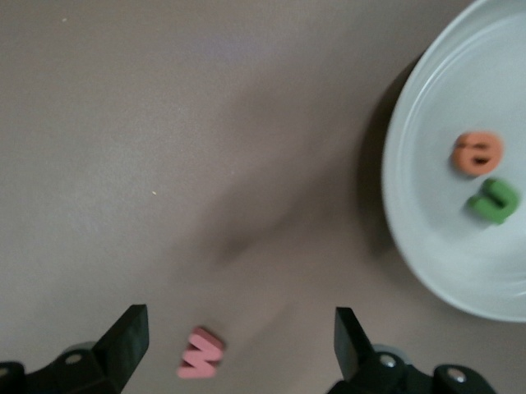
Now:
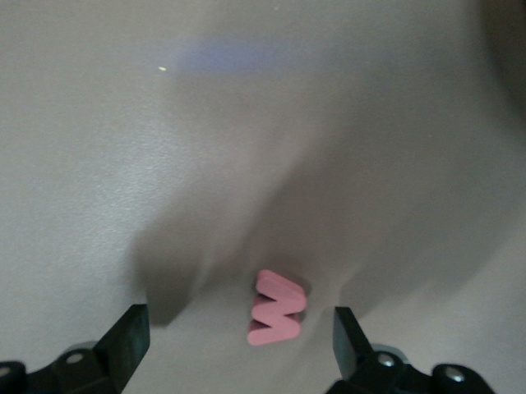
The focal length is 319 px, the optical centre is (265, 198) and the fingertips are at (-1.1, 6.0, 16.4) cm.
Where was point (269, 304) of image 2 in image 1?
[196, 352]
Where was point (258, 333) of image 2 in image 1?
[185, 370]
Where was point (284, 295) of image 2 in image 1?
[207, 348]
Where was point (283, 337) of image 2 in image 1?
[203, 376]
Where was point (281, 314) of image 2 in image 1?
[203, 360]
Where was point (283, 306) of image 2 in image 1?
[205, 355]
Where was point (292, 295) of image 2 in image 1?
[213, 348]
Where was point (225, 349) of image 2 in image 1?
[161, 377]
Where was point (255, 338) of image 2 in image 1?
[183, 373]
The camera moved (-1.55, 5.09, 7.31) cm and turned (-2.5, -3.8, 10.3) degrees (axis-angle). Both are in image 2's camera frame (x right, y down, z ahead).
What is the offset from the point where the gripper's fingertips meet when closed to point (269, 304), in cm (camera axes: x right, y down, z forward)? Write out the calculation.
Same point in image 1: (196, 352)
Lens distortion: small
Without the rotation = (196, 352) rotated by (2.5, 3.8, -10.3) degrees = (245, 342)
Shift in y = 342 - 304 = 38 px
Pixels from centre = 342 - 198 = 144 px
Depth = (focal length · move down - pixels from centre · move ahead) / shift = (319 · 5.09 - 144 · 7.31) / 38 = (1623.71 - 1052.64) / 38 = 571.07 / 38 = 15.0 cm
Right of the camera = (x - centre x) · depth / focal length = (269 - 265) · 15.0 / 319 = 0.2 cm
Down from the camera = (y - centre y) · depth / focal length = (304 - 198) · 15.0 / 319 = 5.0 cm
Offset = (right, down, depth) - fingertips = (0.2, 5.0, 15.0) - (-1.1, 6.0, 16.4) = (1.3, -1.0, -1.4) cm
Between the fingers? maybe
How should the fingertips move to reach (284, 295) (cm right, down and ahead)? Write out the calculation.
Same point in image 1: (207, 348)
Lens distortion: small
Without the rotation = (207, 348) rotated by (2.5, 3.8, -10.3) degrees = (255, 336)
Shift in y = 336 - 295 = 41 px
Pixels from centre = 336 - 198 = 138 px
Depth = (focal length · move down - pixels from centre · move ahead) / shift = (319 · 5.09 - 138 · 7.31) / 41 = (1623.71 - 1008.78) / 41 = 614.93 / 41 = 15.0 cm
Right of the camera = (x - centre x) · depth / focal length = (284 - 265) · 15.0 / 319 = 0.9 cm
Down from the camera = (y - centre y) · depth / focal length = (295 - 198) · 15.0 / 319 = 4.6 cm
Offset = (right, down, depth) - fingertips = (0.9, 4.6, 15.0) - (-1.1, 6.0, 16.4) = (2.0, -1.4, -1.4) cm
Between the fingers? maybe
